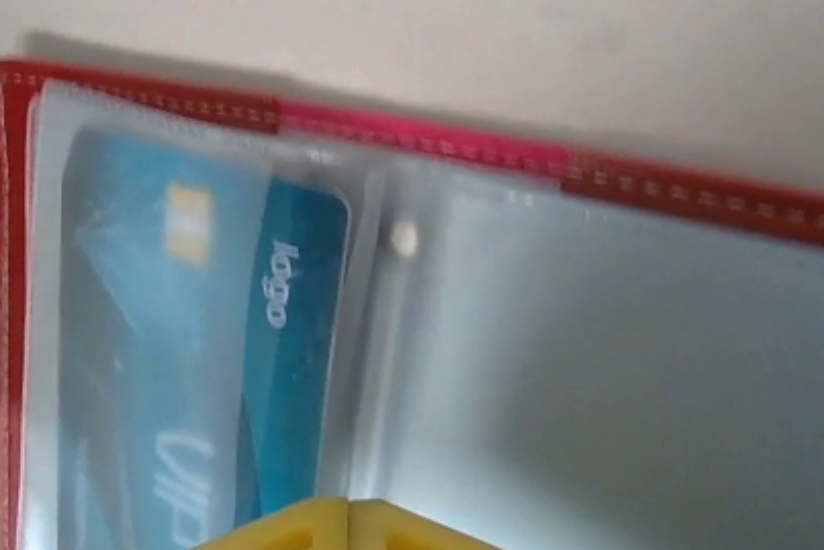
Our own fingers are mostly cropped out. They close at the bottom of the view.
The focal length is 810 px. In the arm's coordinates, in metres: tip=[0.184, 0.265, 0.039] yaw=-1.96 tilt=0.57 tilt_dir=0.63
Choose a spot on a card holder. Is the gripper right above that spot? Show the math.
Card holder: pixel (728, 426)
Going straight down, the gripper lands at: (439, 455)
Offset right in the picture ~ 0.038 m
Offset up in the picture ~ 0.011 m
Picture right, in the arm's axes = (cos(yaw), sin(yaw)) = (cos(-1.96), sin(-1.96)) = (-0.379, -0.925)
Picture up, in the arm's axes = (-sin(yaw), cos(yaw)) = (0.925, -0.379)
Move = offset right * picture right + offset up * picture up = 0.038 * (-0.379, -0.925) + 0.011 * (0.925, -0.379) = (-0.004, -0.039) m
New position = tip + move = (0.184, 0.265) + (-0.004, -0.039) = (0.180, 0.226) m
Length of the move = sqrt((-0.004)**2 + (-0.039)**2) = 0.039 m
Lined up (within 0.02 m)? 0.039 >= 0.02, so no
